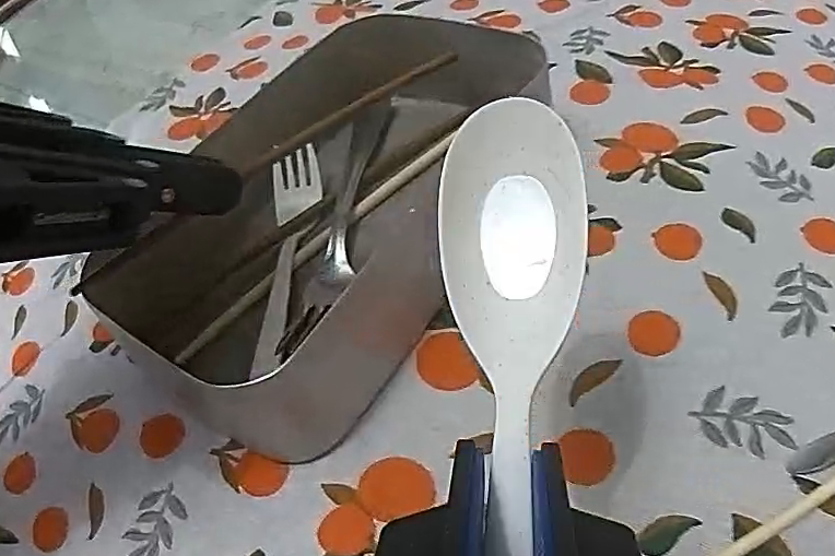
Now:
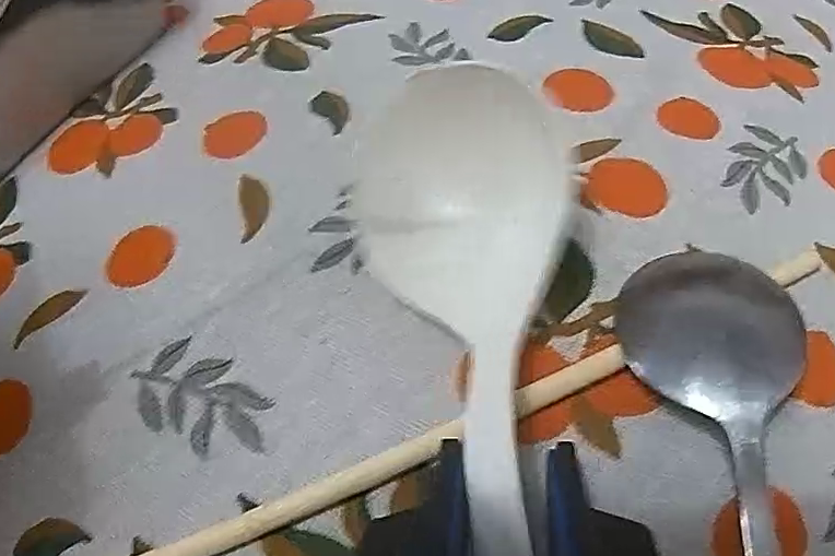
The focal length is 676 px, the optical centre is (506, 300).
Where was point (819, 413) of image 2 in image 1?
out of view
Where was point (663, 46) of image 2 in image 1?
out of view
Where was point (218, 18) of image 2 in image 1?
[597, 140]
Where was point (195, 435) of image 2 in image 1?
[751, 445]
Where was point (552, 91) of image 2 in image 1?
out of view
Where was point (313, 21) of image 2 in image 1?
[682, 148]
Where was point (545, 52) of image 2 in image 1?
out of view
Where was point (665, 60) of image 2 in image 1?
out of view
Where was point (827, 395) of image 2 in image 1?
out of view
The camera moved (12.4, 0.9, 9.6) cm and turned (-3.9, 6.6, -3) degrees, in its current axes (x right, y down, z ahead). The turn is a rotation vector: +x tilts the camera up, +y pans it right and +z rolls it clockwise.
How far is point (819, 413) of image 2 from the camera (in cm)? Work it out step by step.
In image 1: out of view, so can't triangulate
Estimated depth: about 13.9 cm
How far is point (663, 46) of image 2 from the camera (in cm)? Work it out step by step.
In image 1: out of view, so can't triangulate
Estimated depth: about 21.6 cm
